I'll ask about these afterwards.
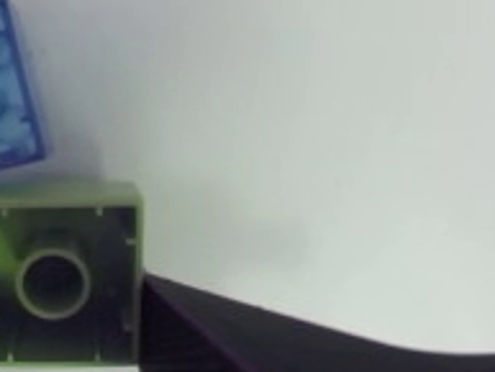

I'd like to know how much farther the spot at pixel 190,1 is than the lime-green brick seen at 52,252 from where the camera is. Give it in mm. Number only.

31

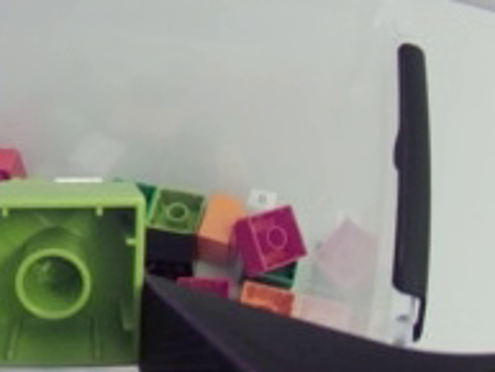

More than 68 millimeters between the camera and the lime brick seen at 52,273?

Yep.

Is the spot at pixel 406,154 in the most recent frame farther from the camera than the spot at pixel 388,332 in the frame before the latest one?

Yep.

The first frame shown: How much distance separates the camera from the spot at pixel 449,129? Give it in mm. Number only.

141

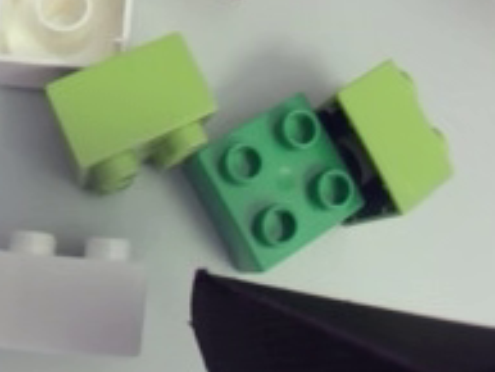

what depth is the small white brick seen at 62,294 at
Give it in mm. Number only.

107

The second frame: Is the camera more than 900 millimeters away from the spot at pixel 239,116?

Nope.

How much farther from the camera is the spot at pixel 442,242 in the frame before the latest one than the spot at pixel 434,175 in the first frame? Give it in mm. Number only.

245

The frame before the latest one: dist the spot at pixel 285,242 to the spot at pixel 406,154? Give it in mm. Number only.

144

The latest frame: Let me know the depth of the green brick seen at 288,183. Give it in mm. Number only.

136

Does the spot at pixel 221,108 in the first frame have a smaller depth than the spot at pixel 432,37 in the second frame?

Yep.

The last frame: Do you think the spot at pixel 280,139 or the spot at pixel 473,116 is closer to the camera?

spot at pixel 280,139

